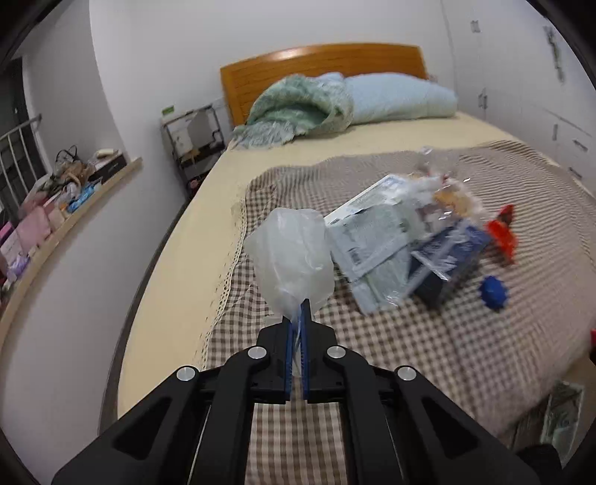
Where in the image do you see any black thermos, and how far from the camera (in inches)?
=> no black thermos in this image
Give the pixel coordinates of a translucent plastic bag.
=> (292,257)
